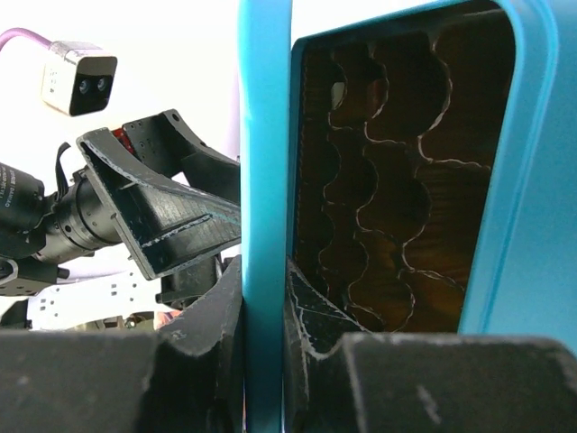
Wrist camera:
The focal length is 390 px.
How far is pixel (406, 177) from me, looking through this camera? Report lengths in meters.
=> About 0.178m
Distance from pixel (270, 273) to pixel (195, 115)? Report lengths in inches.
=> About 26.9in
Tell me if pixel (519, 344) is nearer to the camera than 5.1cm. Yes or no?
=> Yes
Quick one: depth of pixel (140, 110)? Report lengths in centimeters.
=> About 69.0cm
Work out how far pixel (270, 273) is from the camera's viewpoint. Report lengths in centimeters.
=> About 9.4cm
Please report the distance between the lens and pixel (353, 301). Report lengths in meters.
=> About 0.211m
